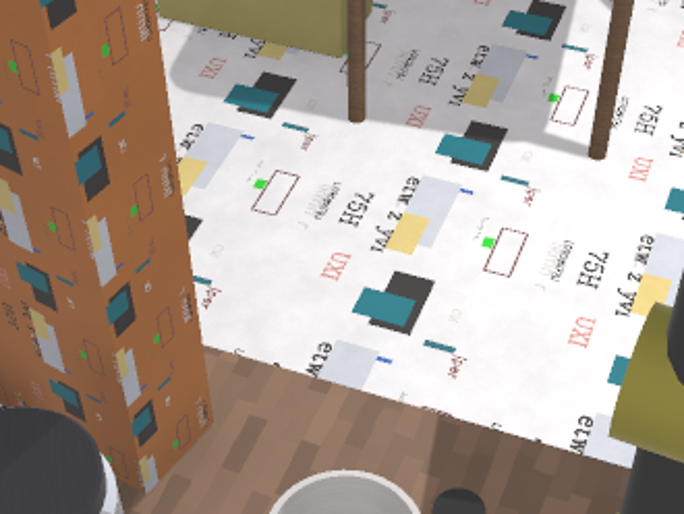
* **the point at (57, 490) distance from lens:** 21 in
* **the point at (162, 465) observed depth:** 25 in
* **the point at (202, 170) or the point at (100, 438) in front:** The point at (100, 438)
* **distance camera to the point at (160, 191):** 22 in
* **camera depth of the point at (69, 63):** 18 in
* **the point at (75, 452) depth estimate:** 21 in
